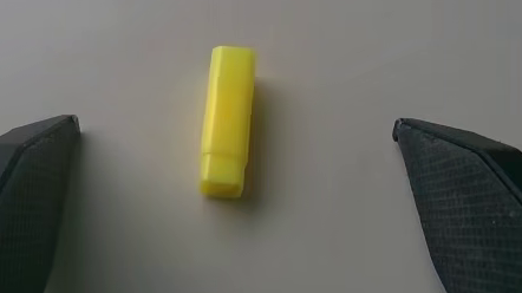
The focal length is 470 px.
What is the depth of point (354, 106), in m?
0.11
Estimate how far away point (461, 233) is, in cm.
7.6
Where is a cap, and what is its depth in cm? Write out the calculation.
Pixel: (228, 119)
Edge pixels: (220, 197), (233, 47)
Apparent size = sqrt((233 - 220)^2 + (197 - 47)^2) = 151 px
Physical size: about 3.2 cm
Depth = focal length * physical size / apparent size = 470 * 3.2 / 151 = 10.0 cm
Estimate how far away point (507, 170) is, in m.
0.07
